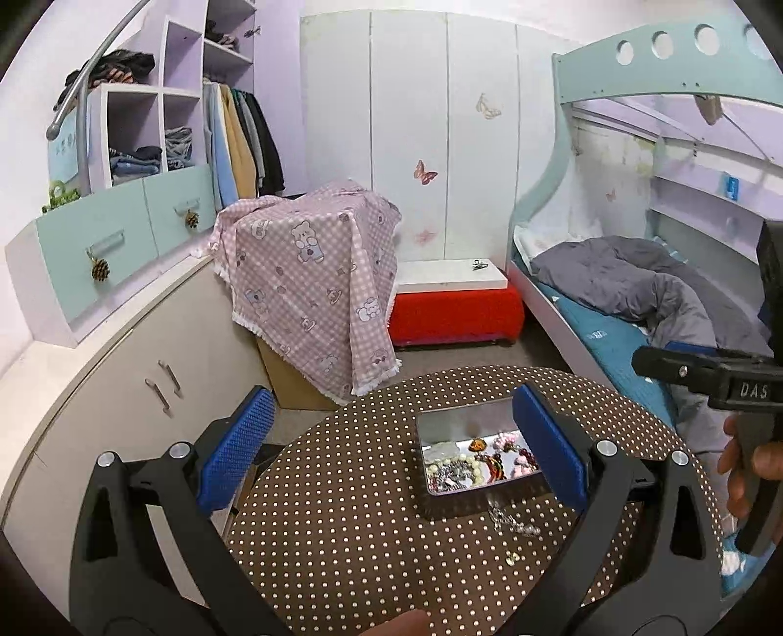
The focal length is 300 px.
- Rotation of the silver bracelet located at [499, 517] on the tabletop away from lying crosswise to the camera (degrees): 39
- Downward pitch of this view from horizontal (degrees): 32
